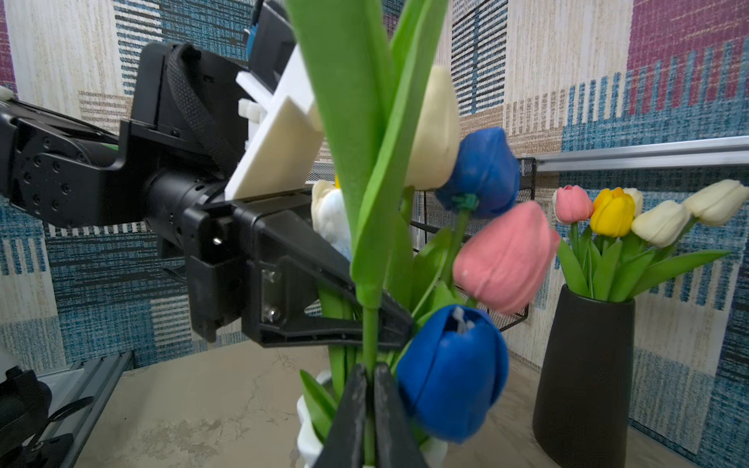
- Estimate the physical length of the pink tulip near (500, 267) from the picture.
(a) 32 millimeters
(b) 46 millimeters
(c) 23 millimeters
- b
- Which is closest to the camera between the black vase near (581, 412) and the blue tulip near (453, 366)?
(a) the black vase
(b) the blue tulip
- b
